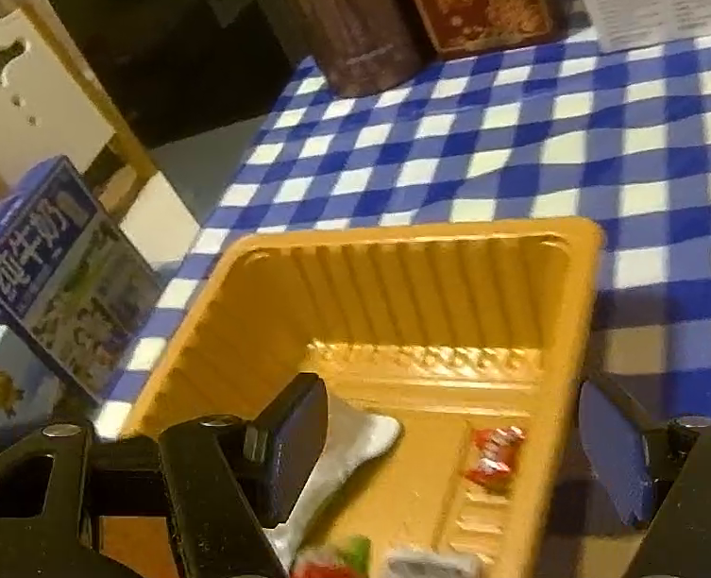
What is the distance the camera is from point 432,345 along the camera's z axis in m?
0.382

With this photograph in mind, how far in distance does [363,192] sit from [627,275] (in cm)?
22.4

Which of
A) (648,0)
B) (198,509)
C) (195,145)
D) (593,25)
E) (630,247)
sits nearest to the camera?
(198,509)

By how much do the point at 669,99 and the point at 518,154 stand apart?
0.113 m

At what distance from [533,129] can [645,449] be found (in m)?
0.425

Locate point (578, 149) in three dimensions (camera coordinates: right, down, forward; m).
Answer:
(0.146, -0.091, 0.443)

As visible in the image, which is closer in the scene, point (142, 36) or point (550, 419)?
point (550, 419)

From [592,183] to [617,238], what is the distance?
5.5 centimetres

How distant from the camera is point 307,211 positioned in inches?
20.95

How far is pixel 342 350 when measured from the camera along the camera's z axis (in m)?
0.411

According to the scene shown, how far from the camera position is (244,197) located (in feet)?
1.925

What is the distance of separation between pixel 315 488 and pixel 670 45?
0.404 meters

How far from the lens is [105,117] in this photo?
1.534m

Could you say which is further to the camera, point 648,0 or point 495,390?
point 648,0

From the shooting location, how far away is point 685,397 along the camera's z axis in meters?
0.292

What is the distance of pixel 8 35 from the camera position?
4.303ft

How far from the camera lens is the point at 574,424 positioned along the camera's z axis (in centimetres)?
31.0

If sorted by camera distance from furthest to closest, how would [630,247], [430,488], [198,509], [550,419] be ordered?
1. [630,247]
2. [430,488]
3. [550,419]
4. [198,509]

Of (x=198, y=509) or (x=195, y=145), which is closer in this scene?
(x=198, y=509)

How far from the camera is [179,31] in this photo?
86.4 centimetres

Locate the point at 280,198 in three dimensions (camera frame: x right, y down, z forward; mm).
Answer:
(-60, -71, 560)

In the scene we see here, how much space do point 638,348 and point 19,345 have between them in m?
0.758

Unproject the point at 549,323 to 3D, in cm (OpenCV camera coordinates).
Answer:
(9.4, 1.8, 33.8)
